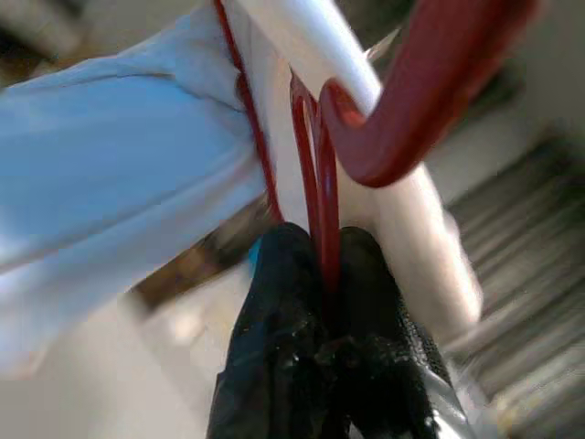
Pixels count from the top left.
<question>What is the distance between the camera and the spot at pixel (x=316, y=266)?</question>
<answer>69 mm</answer>
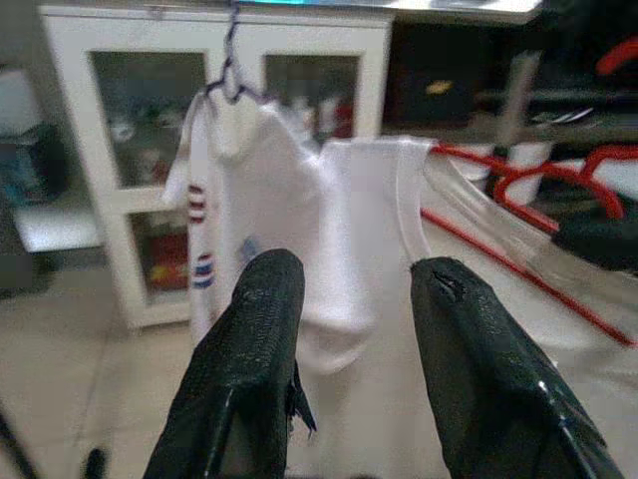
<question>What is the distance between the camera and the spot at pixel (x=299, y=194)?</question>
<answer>351 mm</answer>
